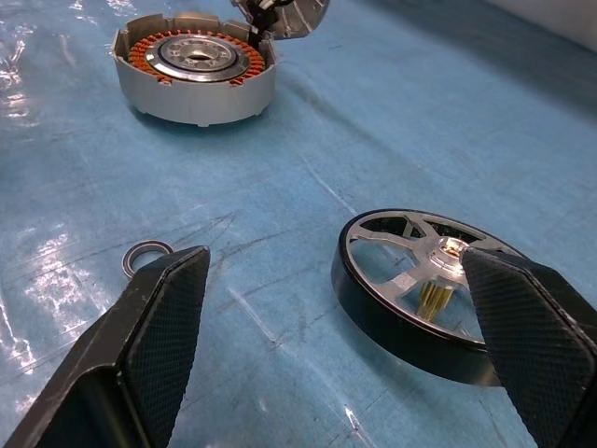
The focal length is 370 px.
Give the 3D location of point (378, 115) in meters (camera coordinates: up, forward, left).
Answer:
(0.078, 0.261, -0.060)

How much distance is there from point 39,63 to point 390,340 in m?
0.263

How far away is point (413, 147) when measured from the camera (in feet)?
0.783

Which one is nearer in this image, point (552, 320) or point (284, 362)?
point (552, 320)

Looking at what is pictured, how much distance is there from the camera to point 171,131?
206 mm

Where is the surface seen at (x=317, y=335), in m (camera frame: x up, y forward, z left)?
(-0.041, 0.138, -0.009)

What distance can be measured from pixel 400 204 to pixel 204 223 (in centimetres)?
10.2

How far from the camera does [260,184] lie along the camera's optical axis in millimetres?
189

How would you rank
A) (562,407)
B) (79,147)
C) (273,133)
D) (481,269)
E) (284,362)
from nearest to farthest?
(562,407) → (481,269) → (284,362) → (79,147) → (273,133)

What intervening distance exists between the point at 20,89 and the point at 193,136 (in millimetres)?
106

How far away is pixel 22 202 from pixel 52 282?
1.84 inches

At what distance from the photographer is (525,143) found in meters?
0.273

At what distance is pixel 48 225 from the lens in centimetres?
15.2

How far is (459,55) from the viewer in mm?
379

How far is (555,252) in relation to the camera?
0.631 ft

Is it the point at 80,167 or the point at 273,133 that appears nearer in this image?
the point at 80,167

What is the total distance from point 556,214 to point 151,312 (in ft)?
0.769

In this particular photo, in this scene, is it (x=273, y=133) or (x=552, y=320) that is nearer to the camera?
(x=552, y=320)

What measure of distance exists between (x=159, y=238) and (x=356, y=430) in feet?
0.345

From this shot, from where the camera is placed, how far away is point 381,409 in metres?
0.124

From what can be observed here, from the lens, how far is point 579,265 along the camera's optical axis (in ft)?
0.619

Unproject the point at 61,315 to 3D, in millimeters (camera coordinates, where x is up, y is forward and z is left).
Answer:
(-31, 128, 81)

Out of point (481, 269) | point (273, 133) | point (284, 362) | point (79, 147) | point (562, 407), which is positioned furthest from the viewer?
point (273, 133)
